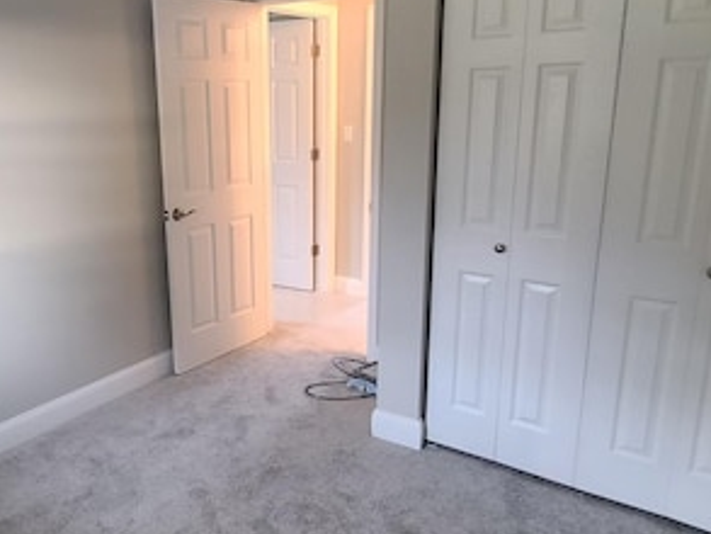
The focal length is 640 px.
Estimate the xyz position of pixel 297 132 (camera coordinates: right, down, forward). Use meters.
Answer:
(-0.46, -1.00, 4.72)

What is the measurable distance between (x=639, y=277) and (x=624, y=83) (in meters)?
0.64

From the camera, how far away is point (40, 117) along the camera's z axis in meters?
2.56

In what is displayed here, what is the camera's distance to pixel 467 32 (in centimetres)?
241

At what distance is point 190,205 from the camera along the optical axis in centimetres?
332

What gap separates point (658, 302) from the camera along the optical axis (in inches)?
91.2

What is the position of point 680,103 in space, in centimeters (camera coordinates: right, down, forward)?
(98, -51, 216)

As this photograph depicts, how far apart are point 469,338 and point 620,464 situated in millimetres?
667

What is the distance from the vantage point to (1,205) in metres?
2.46

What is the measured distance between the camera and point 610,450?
2.50 m

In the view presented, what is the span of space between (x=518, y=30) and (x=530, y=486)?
1704 mm

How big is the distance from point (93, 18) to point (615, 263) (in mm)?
2372

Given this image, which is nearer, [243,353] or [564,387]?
[564,387]

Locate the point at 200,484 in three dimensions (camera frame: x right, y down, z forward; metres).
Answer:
(-0.63, 0.86, 2.48)

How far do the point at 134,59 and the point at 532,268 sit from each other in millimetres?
2044

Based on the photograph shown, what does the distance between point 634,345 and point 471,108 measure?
1005 millimetres

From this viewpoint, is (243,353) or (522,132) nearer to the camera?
(522,132)

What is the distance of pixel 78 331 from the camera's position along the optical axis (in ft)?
9.54

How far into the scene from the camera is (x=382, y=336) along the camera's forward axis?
9.21 ft

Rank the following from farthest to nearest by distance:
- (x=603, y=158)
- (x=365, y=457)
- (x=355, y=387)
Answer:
1. (x=355, y=387)
2. (x=365, y=457)
3. (x=603, y=158)

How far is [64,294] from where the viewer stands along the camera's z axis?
281 centimetres

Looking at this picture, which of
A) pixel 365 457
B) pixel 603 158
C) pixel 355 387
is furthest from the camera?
pixel 355 387

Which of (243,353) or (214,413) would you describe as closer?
(214,413)
